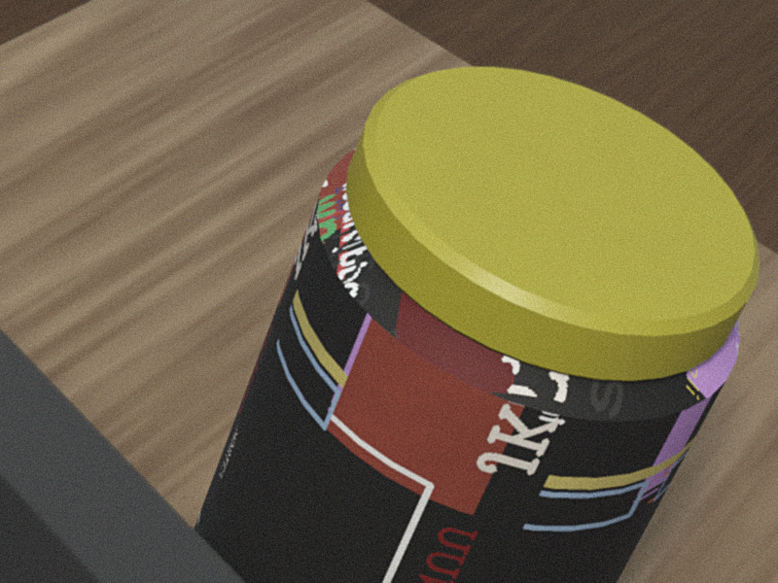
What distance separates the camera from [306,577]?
45.5 centimetres

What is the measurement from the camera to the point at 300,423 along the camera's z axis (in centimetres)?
44.4

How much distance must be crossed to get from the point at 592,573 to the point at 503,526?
31 millimetres

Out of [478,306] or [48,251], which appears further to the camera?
[48,251]

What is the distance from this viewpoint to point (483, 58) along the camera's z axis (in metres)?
2.18

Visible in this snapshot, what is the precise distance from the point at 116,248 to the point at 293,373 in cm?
19.6

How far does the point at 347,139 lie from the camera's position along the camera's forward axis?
709mm

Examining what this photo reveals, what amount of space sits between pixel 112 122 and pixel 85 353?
10.6cm

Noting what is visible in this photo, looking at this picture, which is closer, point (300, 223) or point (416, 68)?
point (300, 223)

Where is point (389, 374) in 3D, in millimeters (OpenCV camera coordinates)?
(0, 15, 423)

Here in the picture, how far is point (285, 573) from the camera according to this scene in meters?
0.46

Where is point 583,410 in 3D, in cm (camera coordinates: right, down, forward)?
(3.6, 2.2, 41.9)

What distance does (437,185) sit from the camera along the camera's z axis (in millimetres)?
425

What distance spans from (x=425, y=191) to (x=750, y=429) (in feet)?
0.86

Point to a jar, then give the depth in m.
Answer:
[485,344], 0.414 m

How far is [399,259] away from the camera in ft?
1.37

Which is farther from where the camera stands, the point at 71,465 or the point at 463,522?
the point at 463,522

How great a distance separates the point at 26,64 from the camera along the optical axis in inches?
26.98
